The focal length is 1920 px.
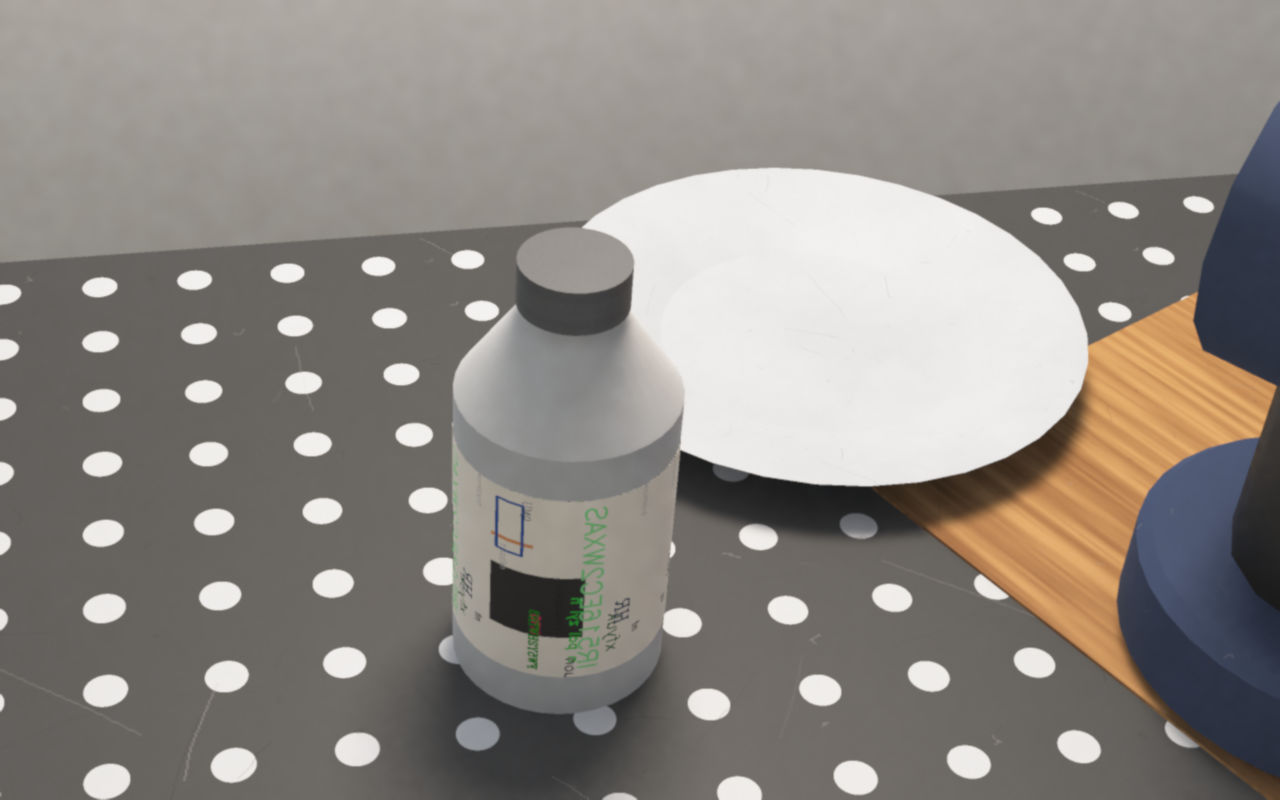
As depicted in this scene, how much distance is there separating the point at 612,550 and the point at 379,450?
5.77 inches

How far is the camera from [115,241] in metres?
1.04

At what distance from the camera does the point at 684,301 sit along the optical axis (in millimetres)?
702

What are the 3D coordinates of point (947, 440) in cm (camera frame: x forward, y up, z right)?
(63.4, -1.3, 10.1)

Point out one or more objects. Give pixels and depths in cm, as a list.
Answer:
- plate (847, 325): 69.6 cm

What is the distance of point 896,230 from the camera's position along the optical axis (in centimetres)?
73.6

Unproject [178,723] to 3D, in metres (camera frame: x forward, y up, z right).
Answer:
(0.535, -0.090, -0.128)

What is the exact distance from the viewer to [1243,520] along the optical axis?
0.55m

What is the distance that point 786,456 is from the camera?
621mm

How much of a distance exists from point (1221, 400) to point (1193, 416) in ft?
0.05

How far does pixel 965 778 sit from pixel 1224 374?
0.23 meters

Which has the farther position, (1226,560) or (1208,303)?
(1226,560)

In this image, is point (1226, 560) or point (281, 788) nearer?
point (281, 788)

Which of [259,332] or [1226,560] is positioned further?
[259,332]

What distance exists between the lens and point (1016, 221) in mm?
769

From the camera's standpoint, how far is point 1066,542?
0.62 meters

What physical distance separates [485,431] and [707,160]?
623mm

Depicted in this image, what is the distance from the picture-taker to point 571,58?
3.398 feet
